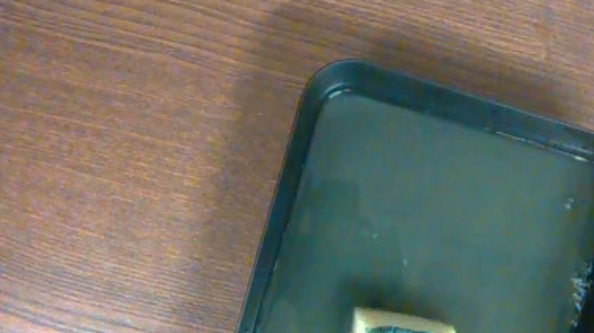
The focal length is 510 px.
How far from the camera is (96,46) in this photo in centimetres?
30.8

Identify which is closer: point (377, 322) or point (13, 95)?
point (377, 322)

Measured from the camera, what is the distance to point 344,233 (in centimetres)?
28.6

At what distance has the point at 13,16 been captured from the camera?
313 millimetres

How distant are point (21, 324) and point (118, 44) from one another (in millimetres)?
168

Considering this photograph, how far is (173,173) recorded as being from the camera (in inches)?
11.81

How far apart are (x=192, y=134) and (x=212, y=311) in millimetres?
102

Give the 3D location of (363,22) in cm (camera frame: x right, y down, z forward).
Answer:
(3.9, -8.1, 29.7)

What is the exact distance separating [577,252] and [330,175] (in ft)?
0.488

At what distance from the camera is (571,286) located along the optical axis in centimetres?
27.2

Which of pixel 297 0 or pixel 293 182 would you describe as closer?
pixel 293 182

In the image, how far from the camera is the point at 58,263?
0.992 feet

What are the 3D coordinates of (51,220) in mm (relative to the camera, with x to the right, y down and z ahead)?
(-138, 32, 304)

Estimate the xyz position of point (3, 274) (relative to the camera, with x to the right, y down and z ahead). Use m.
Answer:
(-0.165, 0.062, 0.305)

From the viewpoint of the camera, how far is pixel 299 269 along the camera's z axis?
0.940 feet

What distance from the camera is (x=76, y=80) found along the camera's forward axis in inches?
12.13

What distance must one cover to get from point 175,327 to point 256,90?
14.3cm

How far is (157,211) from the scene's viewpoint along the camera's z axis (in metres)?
0.299

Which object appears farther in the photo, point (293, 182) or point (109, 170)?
point (109, 170)

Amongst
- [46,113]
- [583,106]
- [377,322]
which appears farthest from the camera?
[46,113]

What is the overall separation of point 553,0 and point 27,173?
317 mm

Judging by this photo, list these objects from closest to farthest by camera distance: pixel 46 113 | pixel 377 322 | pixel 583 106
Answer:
pixel 377 322 → pixel 583 106 → pixel 46 113

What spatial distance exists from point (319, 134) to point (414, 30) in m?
0.081
